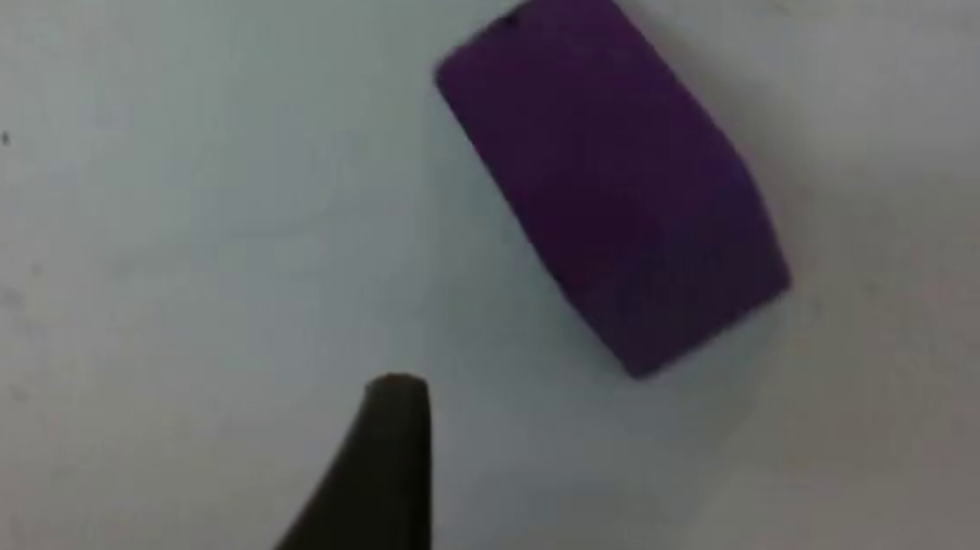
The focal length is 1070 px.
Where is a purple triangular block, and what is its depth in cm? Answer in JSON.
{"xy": [612, 173], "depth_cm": 14.5}
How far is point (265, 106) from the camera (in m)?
0.164
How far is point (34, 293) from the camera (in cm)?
16.9
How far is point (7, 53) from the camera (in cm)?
16.2
